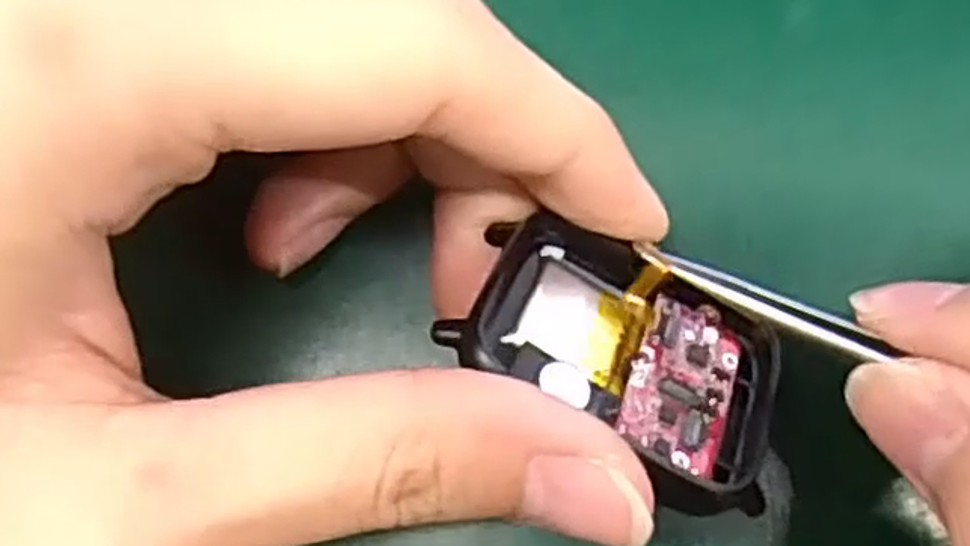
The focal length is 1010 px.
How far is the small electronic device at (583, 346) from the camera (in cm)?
14.2
